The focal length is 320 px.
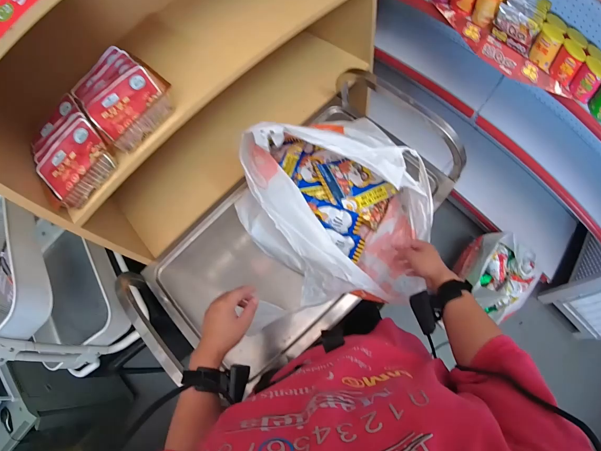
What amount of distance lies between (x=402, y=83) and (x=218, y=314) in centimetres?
120.7

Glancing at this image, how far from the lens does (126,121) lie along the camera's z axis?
46.6 cm

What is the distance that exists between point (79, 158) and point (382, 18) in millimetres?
1241

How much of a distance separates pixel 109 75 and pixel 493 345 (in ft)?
2.481

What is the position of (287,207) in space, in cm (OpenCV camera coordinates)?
(-2.6, -3.4, 61.7)

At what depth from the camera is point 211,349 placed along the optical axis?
427 millimetres

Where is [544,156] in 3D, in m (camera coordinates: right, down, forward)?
(0.915, -0.228, 0.932)

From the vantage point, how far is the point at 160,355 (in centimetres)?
53.9

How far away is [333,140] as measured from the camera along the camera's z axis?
1.792 feet

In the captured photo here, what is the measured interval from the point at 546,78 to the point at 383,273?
0.652 m

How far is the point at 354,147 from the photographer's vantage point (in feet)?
1.826

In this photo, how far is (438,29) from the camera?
101.1 centimetres

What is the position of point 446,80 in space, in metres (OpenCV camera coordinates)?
(0.509, -0.485, 0.949)

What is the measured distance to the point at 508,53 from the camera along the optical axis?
2.039ft

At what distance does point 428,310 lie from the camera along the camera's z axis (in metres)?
0.476

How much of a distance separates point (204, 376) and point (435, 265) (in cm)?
40.3

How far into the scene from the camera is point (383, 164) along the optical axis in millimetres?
556
